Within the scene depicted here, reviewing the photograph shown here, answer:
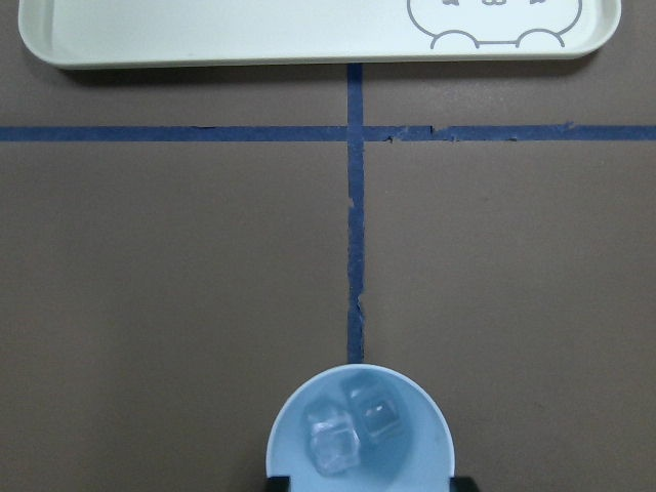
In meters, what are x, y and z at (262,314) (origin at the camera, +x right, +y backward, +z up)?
(-0.040, -0.285, -0.042)

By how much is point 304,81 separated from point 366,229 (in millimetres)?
103

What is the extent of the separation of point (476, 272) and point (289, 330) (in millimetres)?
118

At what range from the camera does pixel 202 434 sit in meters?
0.276

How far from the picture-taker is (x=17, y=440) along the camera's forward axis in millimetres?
277

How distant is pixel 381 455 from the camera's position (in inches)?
9.98

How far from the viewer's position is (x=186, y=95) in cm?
30.3

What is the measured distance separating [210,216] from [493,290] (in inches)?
7.00

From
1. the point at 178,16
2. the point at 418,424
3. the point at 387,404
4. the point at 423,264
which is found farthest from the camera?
the point at 178,16

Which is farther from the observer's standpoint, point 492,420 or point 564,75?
point 564,75

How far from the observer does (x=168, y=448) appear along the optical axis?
10.85 inches

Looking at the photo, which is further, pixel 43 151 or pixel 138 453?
pixel 43 151

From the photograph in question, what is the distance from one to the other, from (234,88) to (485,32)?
0.165 m

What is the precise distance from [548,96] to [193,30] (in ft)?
0.761

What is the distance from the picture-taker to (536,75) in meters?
0.302

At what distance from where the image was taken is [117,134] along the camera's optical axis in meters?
0.300

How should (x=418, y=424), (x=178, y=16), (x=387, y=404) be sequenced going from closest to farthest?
(x=418, y=424) → (x=387, y=404) → (x=178, y=16)

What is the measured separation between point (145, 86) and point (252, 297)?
0.153 m

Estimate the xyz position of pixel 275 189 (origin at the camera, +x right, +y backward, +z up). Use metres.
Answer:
(-0.034, -0.295, 0.034)

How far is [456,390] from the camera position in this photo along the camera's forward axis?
0.278 metres

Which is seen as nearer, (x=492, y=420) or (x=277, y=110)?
(x=492, y=420)

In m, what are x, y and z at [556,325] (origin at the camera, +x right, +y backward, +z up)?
(0.135, -0.282, -0.048)

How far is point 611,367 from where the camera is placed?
0.278 meters
